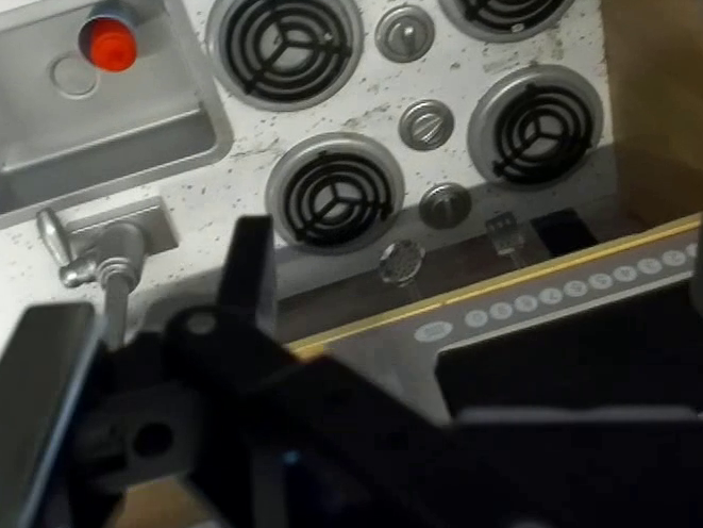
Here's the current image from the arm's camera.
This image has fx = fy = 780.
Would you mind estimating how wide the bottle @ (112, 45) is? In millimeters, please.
It measures about 45 mm.

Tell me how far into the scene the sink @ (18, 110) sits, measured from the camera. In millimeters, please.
719 mm, roughly.

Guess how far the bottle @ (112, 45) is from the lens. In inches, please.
The depth is 23.9 in.

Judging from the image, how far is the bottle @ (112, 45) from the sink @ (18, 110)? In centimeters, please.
My estimate is 17.0 cm.

